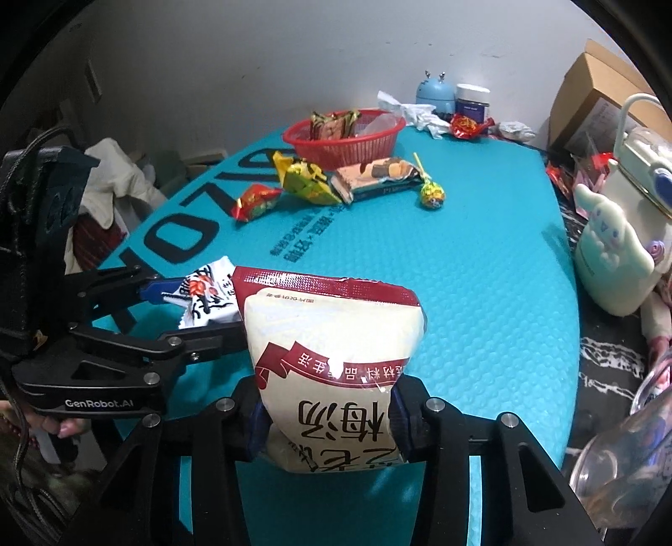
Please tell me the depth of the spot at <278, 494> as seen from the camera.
11.2 centimetres
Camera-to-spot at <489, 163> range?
29.2 centimetres
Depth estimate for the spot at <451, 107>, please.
37.6 centimetres
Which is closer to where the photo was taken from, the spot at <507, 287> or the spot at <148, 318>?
The spot at <507, 287>
